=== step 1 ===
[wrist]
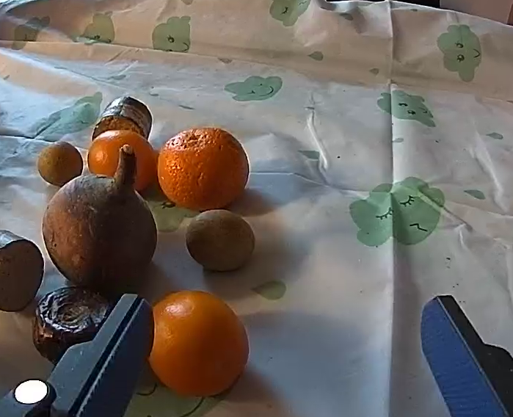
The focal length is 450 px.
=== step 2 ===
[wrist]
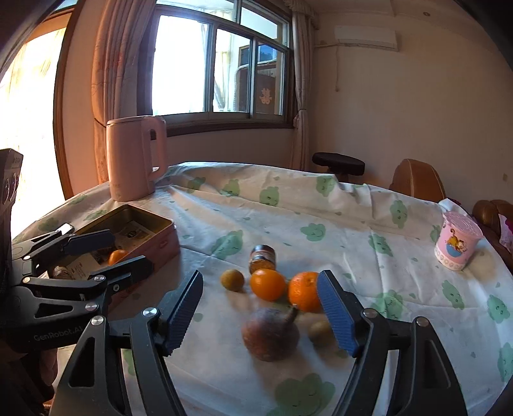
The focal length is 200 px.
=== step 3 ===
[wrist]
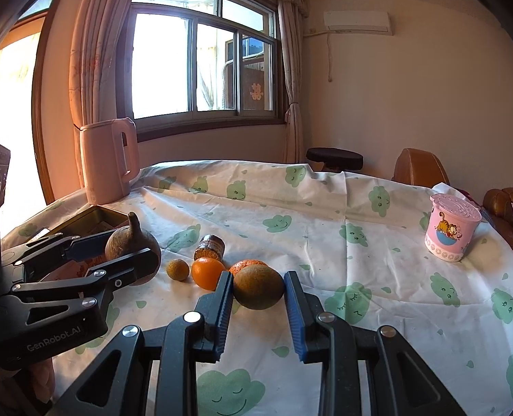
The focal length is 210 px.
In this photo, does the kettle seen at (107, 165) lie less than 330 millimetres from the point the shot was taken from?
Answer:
no
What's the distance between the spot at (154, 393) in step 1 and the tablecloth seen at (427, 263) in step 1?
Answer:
about 132 millimetres
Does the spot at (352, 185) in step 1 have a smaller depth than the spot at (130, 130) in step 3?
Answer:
yes
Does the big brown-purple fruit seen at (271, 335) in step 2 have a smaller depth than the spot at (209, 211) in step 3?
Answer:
yes
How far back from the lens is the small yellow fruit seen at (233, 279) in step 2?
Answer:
about 212 millimetres
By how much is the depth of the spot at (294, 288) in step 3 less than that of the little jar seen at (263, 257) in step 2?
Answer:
128 millimetres
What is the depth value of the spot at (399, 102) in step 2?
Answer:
about 1514 millimetres
